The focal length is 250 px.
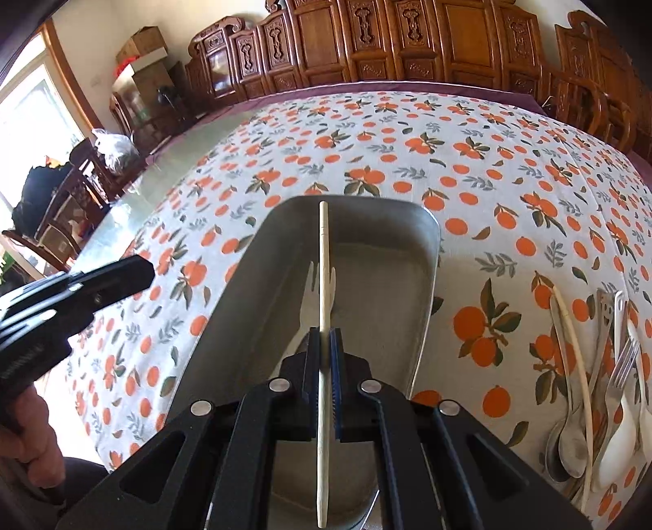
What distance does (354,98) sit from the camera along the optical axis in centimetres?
45.2

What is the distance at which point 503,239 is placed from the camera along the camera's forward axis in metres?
0.180

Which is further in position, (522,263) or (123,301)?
(123,301)

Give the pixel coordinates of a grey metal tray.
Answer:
(428, 261)

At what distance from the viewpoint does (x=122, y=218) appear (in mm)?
445

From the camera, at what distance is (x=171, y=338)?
0.209 meters

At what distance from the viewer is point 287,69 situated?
996 mm

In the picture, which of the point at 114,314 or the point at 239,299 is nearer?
the point at 239,299

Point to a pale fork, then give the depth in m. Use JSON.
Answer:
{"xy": [310, 301], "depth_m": 0.185}

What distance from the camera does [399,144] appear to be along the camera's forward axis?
29.5cm

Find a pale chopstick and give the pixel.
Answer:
(324, 253)

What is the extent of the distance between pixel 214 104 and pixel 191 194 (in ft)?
4.929

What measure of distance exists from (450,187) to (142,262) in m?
0.274

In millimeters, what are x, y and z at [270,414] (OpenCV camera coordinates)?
(-16, 41, 65)

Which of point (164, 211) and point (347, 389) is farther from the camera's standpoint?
point (164, 211)

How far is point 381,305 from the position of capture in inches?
6.91

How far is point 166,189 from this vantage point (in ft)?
1.403

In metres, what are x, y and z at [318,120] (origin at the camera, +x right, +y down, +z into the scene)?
(-0.012, -0.288, 0.406)

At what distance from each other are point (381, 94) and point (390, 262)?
462 mm

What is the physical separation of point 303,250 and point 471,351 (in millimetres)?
156
